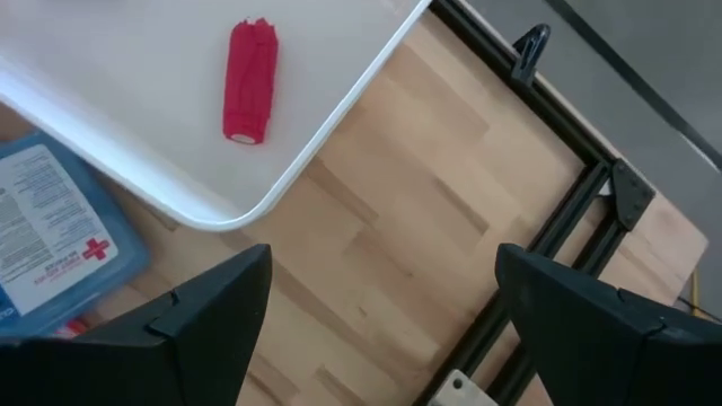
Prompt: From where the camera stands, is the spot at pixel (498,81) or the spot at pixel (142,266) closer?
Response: The spot at pixel (142,266).

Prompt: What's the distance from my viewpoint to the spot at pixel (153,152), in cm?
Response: About 32.7 cm.

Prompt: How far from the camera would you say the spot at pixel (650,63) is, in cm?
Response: About 166.4 cm.

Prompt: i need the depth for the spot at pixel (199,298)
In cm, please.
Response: About 7.1 cm.

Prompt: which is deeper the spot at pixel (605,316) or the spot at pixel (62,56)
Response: The spot at pixel (62,56).

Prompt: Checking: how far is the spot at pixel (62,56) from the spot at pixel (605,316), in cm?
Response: About 42.5 cm.

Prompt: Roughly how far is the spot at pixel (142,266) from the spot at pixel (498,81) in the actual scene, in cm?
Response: About 41.3 cm.

